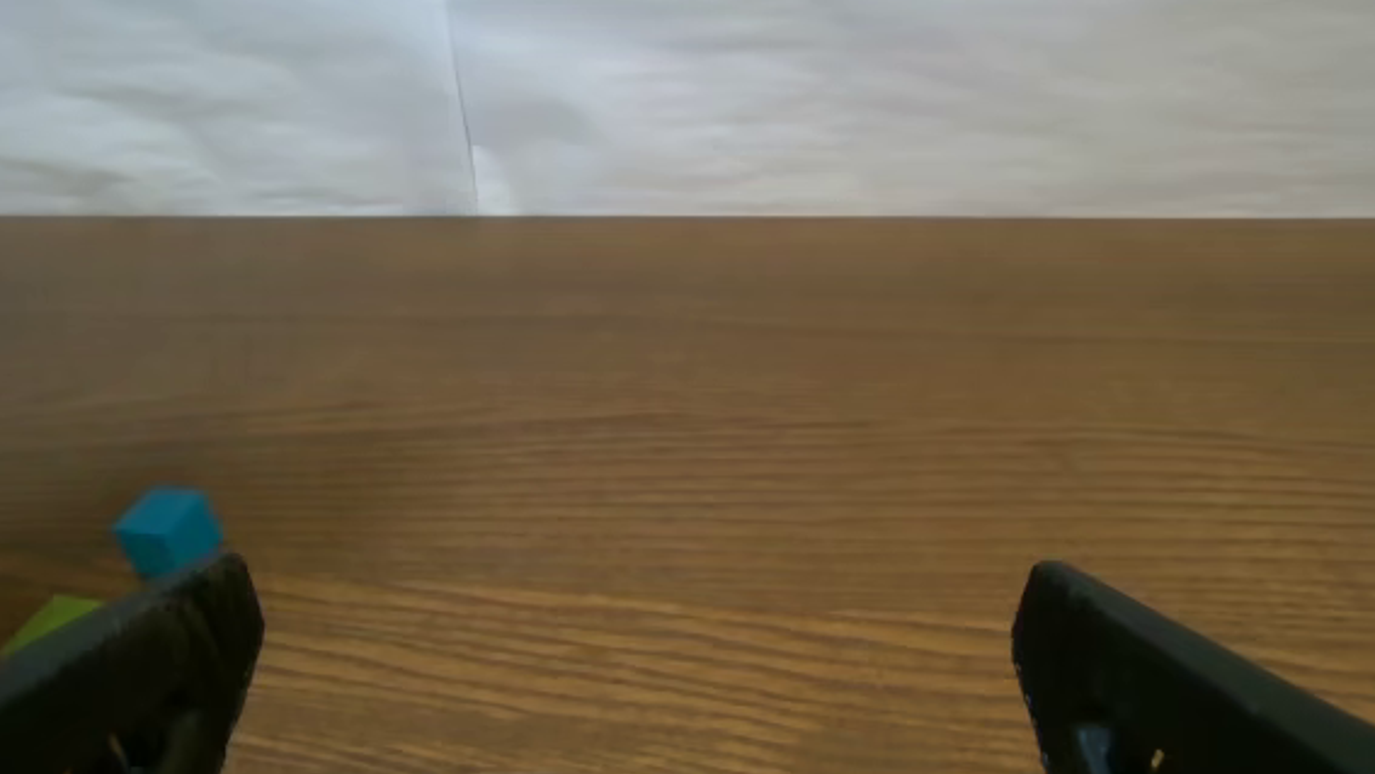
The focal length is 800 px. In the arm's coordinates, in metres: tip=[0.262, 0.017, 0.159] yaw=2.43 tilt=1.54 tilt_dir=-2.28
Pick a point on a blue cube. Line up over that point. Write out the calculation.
Blue cube: at (168, 530)
Going straight down, the gripper lands: below the image
Gap right in the image ≈ -0.207 m
Gap up in the image ≈ 0.176 m
Image right, in the arm's axes = (cos(yaw), sin(yaw)) = (cos(2.43), sin(2.43)) = (-0.757, 0.653)
Image up, in the arm's axes = (-sin(yaw), cos(yaw)) = (-0.653, -0.757)
Move = gap right × image right + gap up × image up = -0.207 × (-0.757, 0.653) + 0.176 × (-0.653, -0.757) = (0.042, -0.268) m
New position = tip + move = (0.262, 0.017) + (0.042, -0.268) = (0.304, -0.251) m
Distance to move = √(0.042² + (-0.268)²) = 0.271 m
Lined up before moving (within 0.02 m)? 0.271 ≥ 0.02, so no
